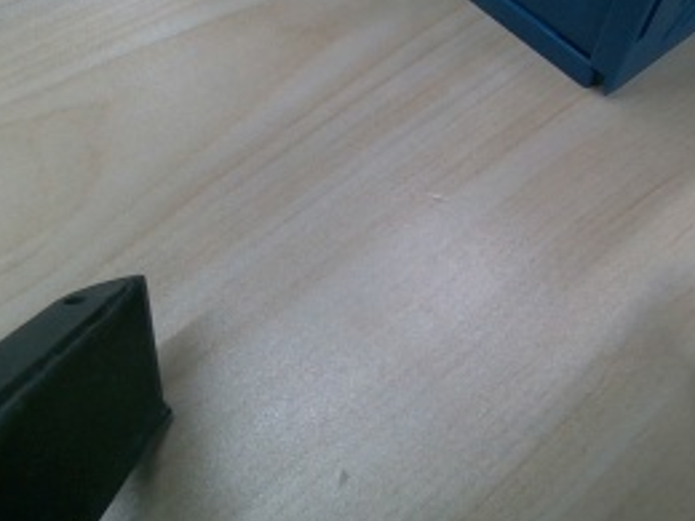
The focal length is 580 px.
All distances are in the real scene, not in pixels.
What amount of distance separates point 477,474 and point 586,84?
85 mm

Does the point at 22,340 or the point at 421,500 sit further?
the point at 421,500

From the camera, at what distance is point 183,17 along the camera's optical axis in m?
0.14

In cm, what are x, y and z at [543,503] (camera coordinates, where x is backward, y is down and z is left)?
(-8.8, 3.7, -3.0)

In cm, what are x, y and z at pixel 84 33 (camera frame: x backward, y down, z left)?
(-13.7, -5.3, 6.1)

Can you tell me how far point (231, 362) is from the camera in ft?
0.33

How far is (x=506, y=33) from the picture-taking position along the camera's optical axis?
0.13 m

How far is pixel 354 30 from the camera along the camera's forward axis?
0.13 m

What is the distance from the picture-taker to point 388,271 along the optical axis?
4.19 inches

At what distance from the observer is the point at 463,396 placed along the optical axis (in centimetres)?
9.6

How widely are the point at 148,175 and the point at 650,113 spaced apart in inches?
4.15

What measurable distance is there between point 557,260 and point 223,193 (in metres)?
0.07

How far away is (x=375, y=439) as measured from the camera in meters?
0.09

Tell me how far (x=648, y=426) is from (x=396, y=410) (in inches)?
1.62

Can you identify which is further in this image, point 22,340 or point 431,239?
point 431,239

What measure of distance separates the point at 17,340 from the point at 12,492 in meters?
0.02

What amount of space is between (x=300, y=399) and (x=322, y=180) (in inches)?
1.71

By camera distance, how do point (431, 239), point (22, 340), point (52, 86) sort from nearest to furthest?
1. point (22, 340)
2. point (431, 239)
3. point (52, 86)

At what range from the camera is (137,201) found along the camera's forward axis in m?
0.12

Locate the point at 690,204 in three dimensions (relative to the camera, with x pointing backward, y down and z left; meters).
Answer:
(-0.110, -0.011, -0.067)

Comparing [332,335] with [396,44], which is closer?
[332,335]

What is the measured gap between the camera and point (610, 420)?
0.09 meters

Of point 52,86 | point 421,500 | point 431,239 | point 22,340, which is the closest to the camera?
point 22,340
